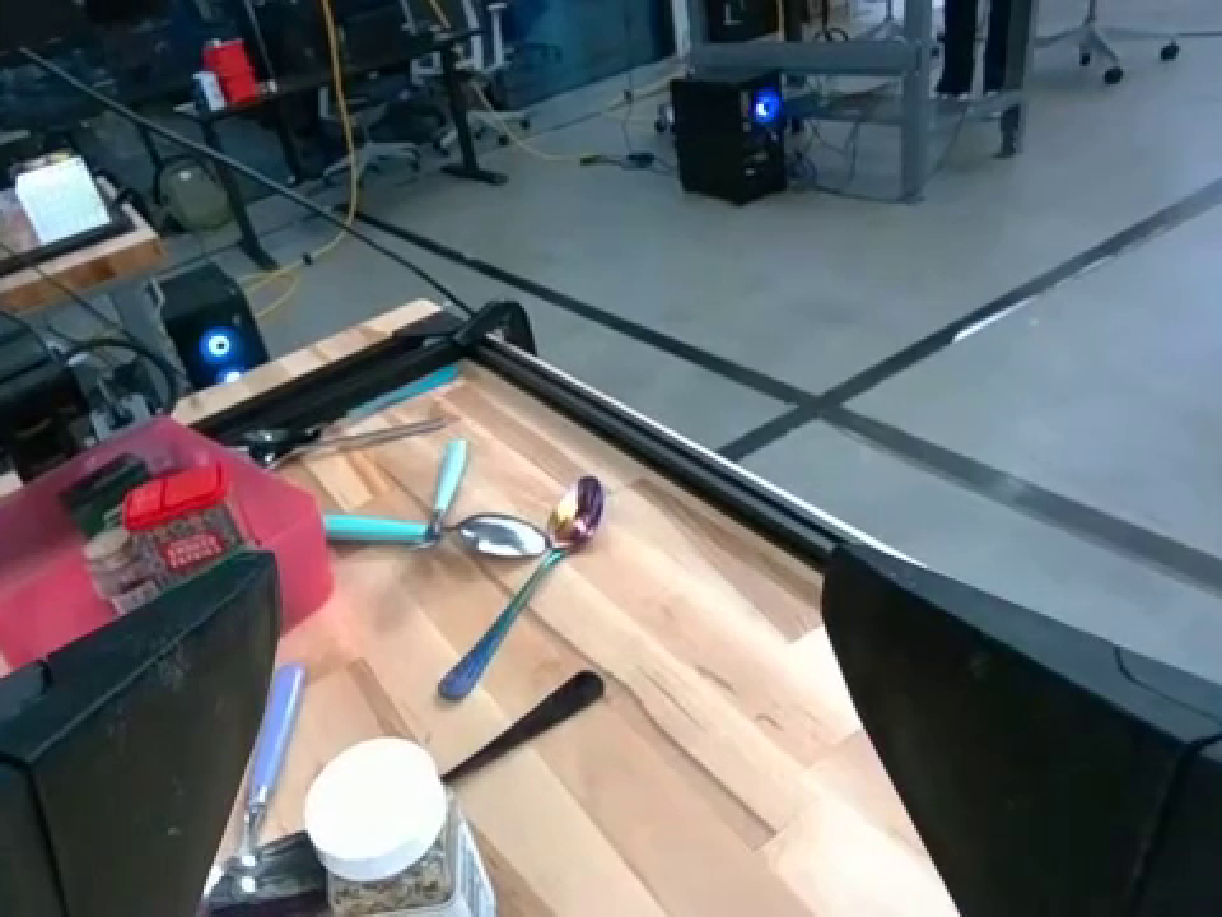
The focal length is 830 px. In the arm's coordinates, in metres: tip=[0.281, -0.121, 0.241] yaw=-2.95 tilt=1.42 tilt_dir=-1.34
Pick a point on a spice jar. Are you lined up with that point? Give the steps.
Spice jar: pixel (388, 829)
Going straight down, the gripper lands: below the image
Error right in the image: about -0.083 m
Error up in the image: about 0.079 m
Image right, in the arm's axes = (cos(yaw), sin(yaw)) = (cos(-2.95), sin(-2.95)) = (-0.982, -0.190)
Image up, in the arm's axes = (-sin(yaw), cos(yaw)) = (0.190, -0.982)
Move = error right * image right + error up * image up = -0.083 * (-0.982, -0.190) + 0.079 * (0.190, -0.982) = (0.097, -0.062) m
Goal = tip + move = (0.281, -0.121) + (0.097, -0.062) = (0.378, -0.183) m
Length of the move = sqrt(0.097^2 + (-0.062)^2) = 0.115 m
Lined up (within 0.02 m)? 0.115 >= 0.02, so no
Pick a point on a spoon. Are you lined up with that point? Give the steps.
Spoon: pixel (576, 518)
Going straight down, the gripper lands: below the image
Error right in the image: about -0.019 m
Error up in the image: about 0.345 m
Image right, in the arm's axes = (cos(yaw), sin(yaw)) = (cos(-2.95), sin(-2.95)) = (-0.982, -0.190)
Image up, in the arm's axes = (-sin(yaw), cos(yaw)) = (0.190, -0.982)
Move = error right * image right + error up * image up = -0.019 * (-0.982, -0.190) + 0.345 * (0.190, -0.982) = (0.084, -0.335) m
Goal = tip + move = (0.281, -0.121) + (0.084, -0.335) = (0.365, -0.456) m
Length of the move = sqrt(0.084^2 + (-0.335)^2) = 0.345 m
Lined up (within 0.02 m)? 0.345 >= 0.02, so no
